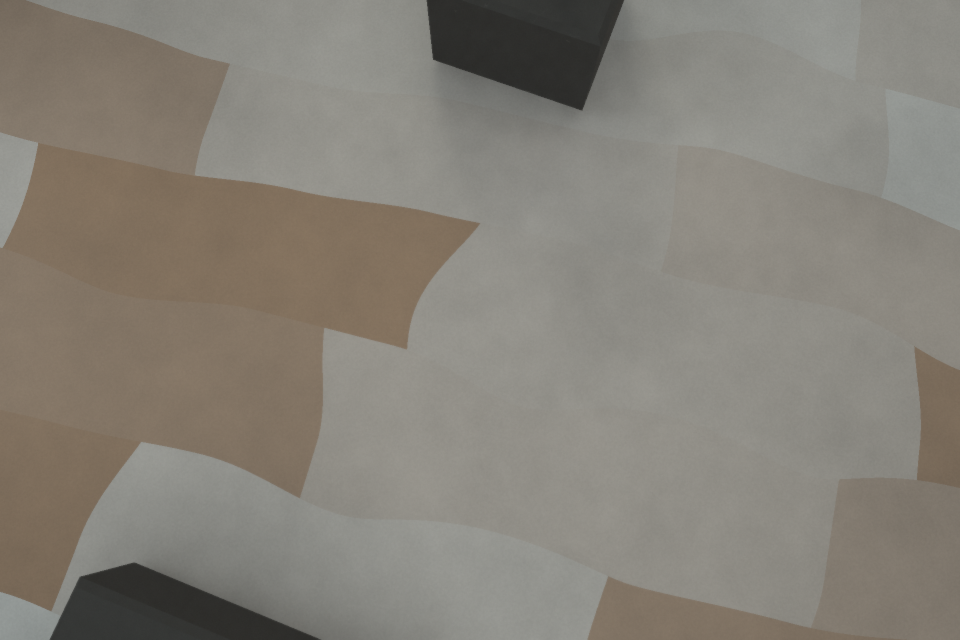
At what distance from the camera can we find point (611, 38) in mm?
252

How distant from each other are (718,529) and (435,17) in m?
0.188

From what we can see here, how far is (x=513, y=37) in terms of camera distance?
21.8 cm

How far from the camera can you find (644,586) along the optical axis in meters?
0.210

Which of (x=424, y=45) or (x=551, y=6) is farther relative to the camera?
(x=424, y=45)

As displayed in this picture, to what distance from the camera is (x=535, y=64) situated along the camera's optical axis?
0.745 feet

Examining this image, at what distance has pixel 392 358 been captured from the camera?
0.225 m

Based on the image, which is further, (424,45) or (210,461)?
(424,45)

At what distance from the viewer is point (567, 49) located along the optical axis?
214mm

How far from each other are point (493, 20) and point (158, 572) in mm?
200

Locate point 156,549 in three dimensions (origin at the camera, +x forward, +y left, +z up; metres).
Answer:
(0.212, 0.101, -0.072)

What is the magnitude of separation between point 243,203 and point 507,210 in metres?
0.092

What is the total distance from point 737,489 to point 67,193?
247mm

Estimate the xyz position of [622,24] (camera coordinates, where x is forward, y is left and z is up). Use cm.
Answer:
(25.3, -5.3, 11.0)

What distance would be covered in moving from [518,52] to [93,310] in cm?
16.6

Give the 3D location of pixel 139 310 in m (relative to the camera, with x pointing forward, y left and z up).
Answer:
(0.228, 0.114, 0.003)

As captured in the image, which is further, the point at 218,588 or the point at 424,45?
the point at 424,45

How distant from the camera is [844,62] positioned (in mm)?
250

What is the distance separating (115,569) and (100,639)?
0.025 m

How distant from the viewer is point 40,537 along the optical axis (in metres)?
0.212

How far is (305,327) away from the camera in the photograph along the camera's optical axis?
227 mm
